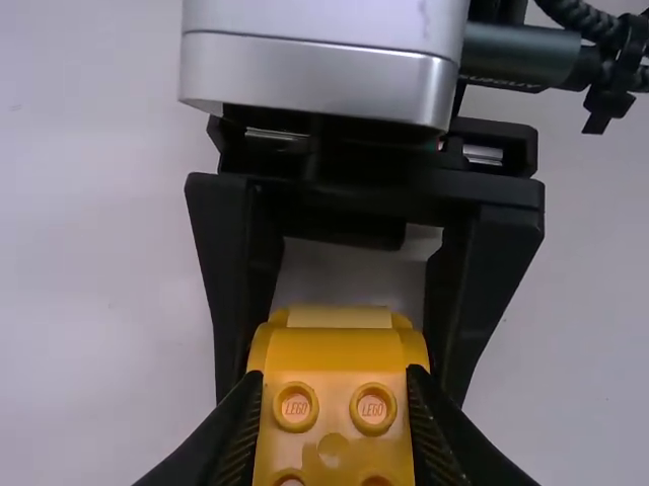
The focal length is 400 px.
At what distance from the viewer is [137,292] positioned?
6.42 inches

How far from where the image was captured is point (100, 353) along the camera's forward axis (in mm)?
148

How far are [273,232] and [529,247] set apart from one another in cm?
8.7

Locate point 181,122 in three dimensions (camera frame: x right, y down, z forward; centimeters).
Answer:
(-8.6, -7.1, 22.3)

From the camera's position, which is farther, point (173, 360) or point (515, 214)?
point (173, 360)

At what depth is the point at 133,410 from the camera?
13.7 cm

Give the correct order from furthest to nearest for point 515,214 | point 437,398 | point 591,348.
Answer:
point 591,348 → point 515,214 → point 437,398

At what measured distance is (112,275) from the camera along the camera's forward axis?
0.17 meters

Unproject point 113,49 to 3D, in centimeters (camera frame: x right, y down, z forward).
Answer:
(-14.9, -13.4, 26.5)

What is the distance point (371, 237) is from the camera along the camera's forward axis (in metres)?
0.16

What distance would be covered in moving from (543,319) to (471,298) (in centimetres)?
6.8

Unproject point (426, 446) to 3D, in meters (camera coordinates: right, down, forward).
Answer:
(0.017, 0.036, 0.070)

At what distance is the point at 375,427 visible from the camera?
0.08m

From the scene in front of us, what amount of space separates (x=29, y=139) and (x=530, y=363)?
0.27 metres

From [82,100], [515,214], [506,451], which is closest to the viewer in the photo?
[515,214]

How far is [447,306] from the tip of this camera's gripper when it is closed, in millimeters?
44

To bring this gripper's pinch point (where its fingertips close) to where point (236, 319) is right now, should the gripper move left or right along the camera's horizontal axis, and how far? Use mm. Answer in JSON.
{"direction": "left", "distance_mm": 29}

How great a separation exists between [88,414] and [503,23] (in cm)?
16.5

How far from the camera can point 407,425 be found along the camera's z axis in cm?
8.1

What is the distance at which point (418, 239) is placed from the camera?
7.09 inches

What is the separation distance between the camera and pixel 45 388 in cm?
14.1

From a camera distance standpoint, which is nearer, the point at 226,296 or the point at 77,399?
the point at 226,296

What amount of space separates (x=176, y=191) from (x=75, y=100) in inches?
4.15

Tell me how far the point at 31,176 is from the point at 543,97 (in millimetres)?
290

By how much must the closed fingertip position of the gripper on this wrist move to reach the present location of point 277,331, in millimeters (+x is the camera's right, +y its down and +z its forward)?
(-14, -13, 5)

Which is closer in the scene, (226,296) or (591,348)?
(226,296)

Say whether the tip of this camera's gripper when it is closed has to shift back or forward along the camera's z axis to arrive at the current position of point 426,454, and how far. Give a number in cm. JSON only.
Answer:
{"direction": "back", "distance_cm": 2.4}
